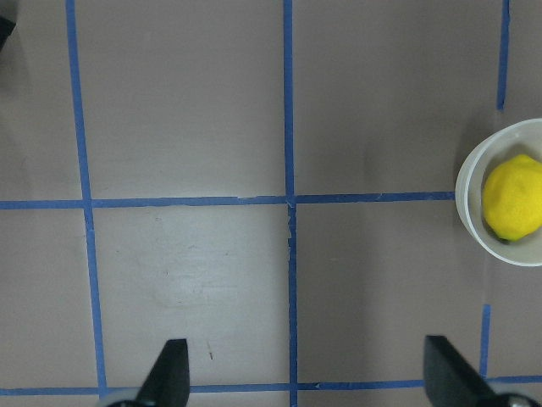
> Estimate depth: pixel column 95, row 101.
Roughly 17.5 inches.
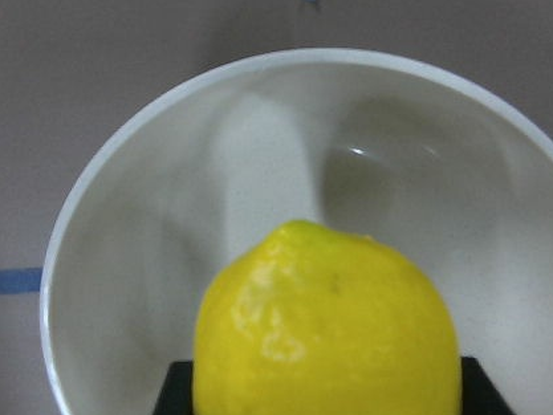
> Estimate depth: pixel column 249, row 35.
Roughly 8.3 inches.
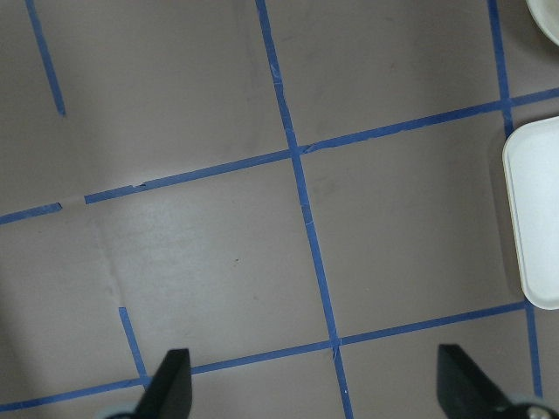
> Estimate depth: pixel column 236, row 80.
Roughly 17.6 inches.
